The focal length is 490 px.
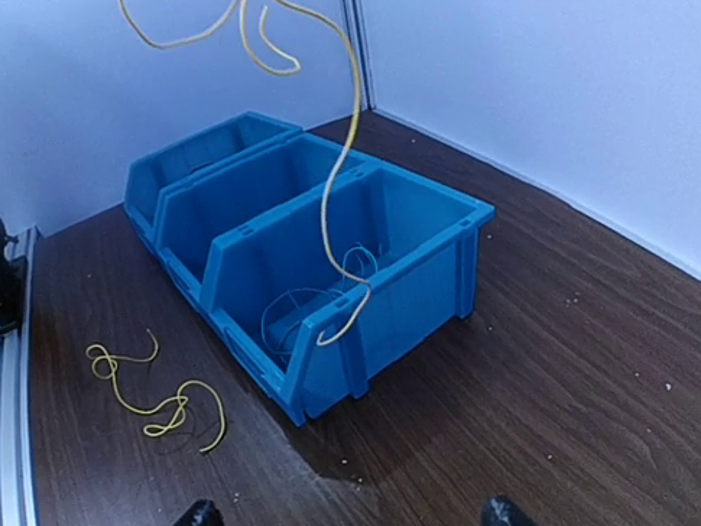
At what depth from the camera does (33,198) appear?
774 mm

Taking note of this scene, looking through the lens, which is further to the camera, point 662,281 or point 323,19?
point 323,19

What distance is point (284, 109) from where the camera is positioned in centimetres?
95.9

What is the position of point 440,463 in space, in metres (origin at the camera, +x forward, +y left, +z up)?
(0.354, -0.070, -0.155)

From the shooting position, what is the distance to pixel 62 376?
480 millimetres

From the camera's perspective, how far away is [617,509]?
0.292 meters

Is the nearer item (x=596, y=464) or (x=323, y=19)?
(x=596, y=464)

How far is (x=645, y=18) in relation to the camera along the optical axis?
42.1 cm

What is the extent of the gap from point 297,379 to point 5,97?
735 millimetres

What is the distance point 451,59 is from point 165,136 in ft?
1.753

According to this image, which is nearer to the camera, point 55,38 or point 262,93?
point 55,38

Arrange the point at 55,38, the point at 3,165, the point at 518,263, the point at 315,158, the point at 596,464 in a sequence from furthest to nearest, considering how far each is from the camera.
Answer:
the point at 3,165 → the point at 55,38 → the point at 315,158 → the point at 518,263 → the point at 596,464

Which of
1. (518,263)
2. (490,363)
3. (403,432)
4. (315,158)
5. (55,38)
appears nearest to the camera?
(403,432)

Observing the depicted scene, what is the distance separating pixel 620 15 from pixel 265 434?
1.873 ft

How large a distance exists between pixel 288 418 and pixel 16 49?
74.4 centimetres

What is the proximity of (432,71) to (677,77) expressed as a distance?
456 millimetres

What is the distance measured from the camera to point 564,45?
538mm

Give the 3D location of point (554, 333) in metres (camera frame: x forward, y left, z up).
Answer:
(0.441, -0.196, -0.067)

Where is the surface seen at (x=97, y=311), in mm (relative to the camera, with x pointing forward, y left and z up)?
(567, 322, -62)

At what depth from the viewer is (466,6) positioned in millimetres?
655

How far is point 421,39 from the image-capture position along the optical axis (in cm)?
78.6

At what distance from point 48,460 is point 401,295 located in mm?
373

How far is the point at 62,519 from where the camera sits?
0.336 m
